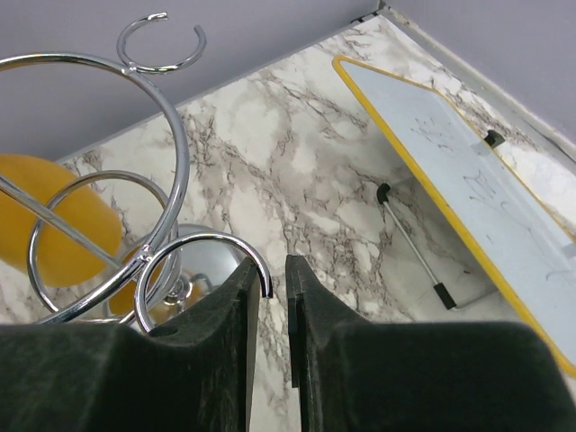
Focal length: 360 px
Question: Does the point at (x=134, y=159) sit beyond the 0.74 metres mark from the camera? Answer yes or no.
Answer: no

